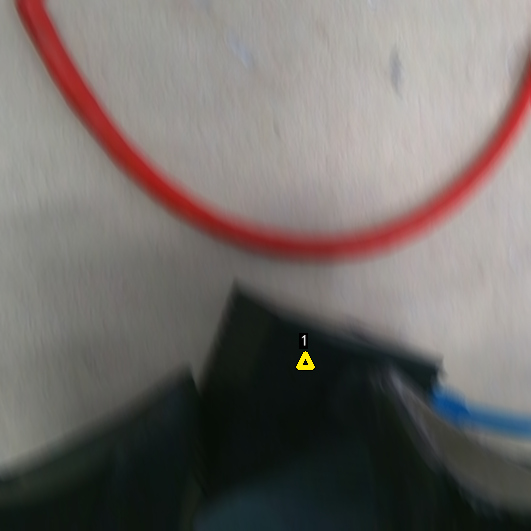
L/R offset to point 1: Right 0.5 centimetres.
